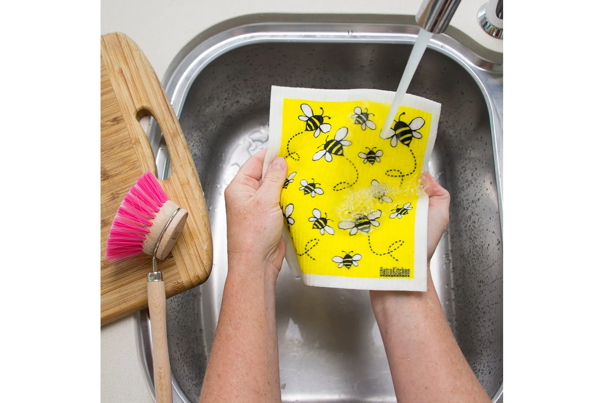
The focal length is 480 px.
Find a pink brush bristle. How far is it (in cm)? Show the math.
Pixel: (135, 218)
Endpoints: (114, 259), (154, 176)
Span in the image = sqrt((154 - 114)^2 + (259 - 176)^2) = 92 px
True span: about 8.8 cm
Depth = focal length * true span / span in the image = 480 * 8.8 / 92 = 45.9 cm
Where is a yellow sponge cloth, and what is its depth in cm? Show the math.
Pixel: (353, 186)
Endpoints: (333, 90), (375, 288)
Span in the image = sqrt((375 - 333)^2 + (288 - 90)^2) = 202 px
True span: about 21.0 cm
Depth = focal length * true span / span in the image = 480 * 21.0 / 202 = 49.9 cm
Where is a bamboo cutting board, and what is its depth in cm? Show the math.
Pixel: (135, 161)
Endpoints: (125, 35), (144, 306)
Span in the image = sqrt((144 - 125)^2 + (306 - 35)^2) = 272 px
True span: about 28.4 cm
Depth = focal length * true span / span in the image = 480 * 28.4 / 272 = 50.1 cm
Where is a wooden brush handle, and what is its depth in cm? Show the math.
Pixel: (160, 341)
Endpoints: (155, 282), (164, 402)
Span in the image = sqrt((164 - 155)^2 + (402 - 282)^2) = 120 px
True span: about 11.1 cm
Depth = focal length * true span / span in the image = 480 * 11.1 / 120 = 44.4 cm
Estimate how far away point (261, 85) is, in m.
0.617
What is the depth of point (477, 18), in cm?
55.0
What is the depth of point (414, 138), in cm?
50.8
